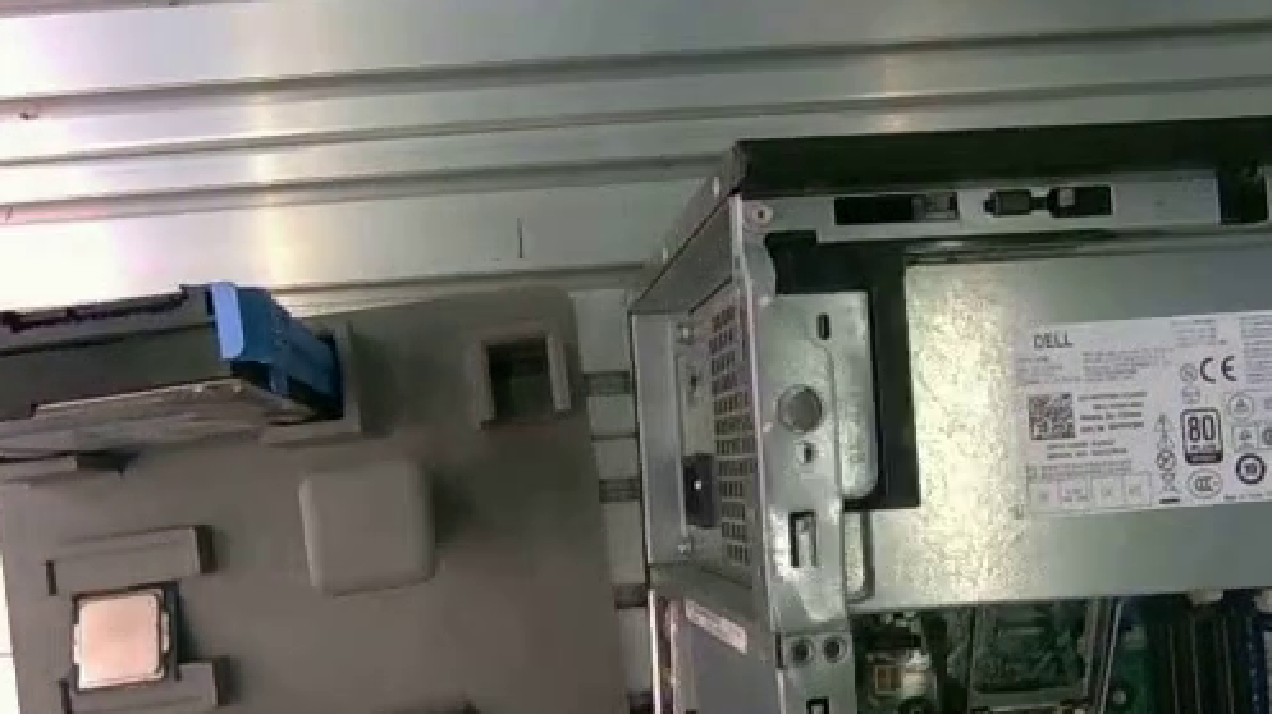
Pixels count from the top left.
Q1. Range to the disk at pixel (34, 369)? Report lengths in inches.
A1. 8.7 inches

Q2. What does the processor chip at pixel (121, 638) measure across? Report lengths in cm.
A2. 3.3 centimetres

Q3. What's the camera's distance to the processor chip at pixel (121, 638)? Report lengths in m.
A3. 0.355 metres

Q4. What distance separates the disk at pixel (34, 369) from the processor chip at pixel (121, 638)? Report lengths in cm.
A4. 16.2 centimetres

